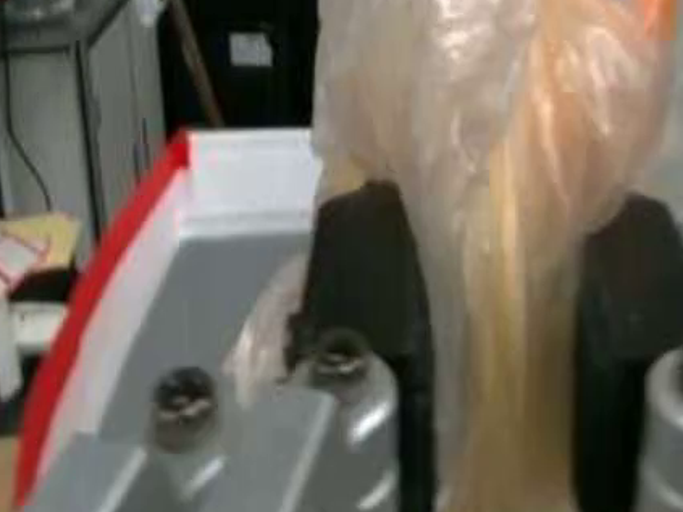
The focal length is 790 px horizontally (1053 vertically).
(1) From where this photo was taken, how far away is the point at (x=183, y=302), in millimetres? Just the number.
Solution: 264
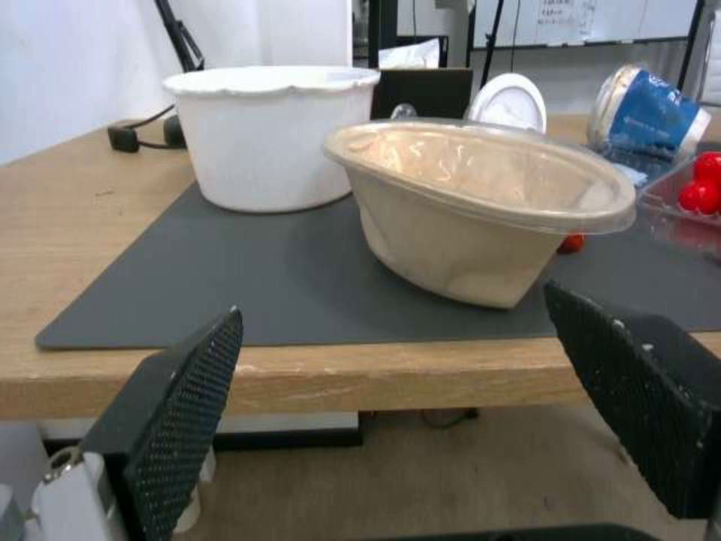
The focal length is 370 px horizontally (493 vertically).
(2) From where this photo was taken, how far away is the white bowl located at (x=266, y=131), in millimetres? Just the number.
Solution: 321
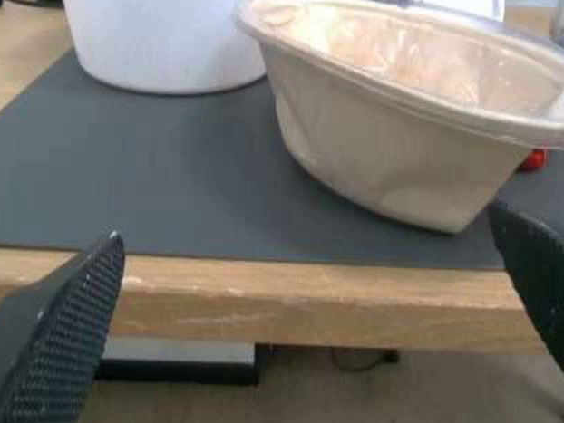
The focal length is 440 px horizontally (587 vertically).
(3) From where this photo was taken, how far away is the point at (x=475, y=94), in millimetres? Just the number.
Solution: 265
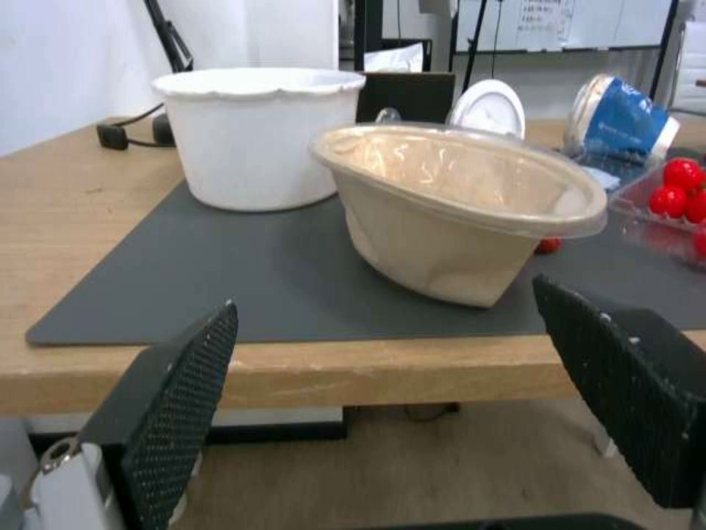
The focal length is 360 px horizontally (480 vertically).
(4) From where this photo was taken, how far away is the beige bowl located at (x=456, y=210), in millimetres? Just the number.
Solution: 182
